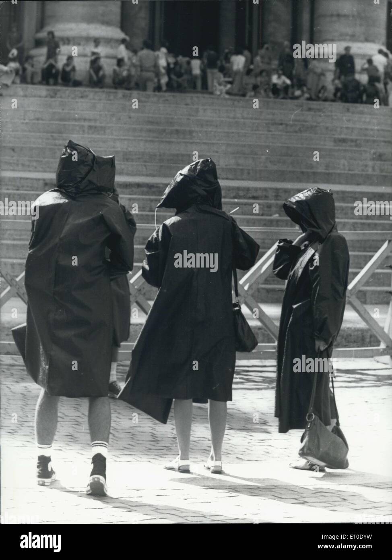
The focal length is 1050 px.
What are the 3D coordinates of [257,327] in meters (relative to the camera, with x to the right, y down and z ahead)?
(0.66, 0.51, 11.35)

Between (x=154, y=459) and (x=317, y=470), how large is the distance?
1042mm

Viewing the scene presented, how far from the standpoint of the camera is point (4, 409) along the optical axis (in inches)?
318

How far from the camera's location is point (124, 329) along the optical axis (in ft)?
27.7

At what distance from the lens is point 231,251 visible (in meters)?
6.43

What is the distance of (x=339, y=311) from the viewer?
6.50m

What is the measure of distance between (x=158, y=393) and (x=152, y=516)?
112 centimetres

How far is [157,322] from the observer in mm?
6348

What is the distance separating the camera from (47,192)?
6.07 metres

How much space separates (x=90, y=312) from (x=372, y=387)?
14.4 feet

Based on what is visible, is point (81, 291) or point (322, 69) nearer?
point (81, 291)

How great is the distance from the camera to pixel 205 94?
78.7 ft

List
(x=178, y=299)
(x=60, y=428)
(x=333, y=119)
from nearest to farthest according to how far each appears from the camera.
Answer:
(x=178, y=299)
(x=60, y=428)
(x=333, y=119)

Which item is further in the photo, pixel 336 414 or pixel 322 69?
pixel 322 69

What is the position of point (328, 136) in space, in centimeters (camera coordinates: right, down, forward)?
(265, -286, 2103)

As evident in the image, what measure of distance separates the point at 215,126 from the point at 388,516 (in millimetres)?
16239

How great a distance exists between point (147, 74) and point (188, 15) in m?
10.3

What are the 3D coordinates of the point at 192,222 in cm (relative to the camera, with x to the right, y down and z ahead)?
(-2, -35, 634)

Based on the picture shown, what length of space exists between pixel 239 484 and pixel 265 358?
4099mm

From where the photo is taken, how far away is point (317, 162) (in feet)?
64.3

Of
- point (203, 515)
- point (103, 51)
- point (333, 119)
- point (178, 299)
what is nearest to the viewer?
point (203, 515)

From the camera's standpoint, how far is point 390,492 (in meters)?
6.02

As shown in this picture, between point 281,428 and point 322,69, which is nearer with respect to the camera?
point 281,428
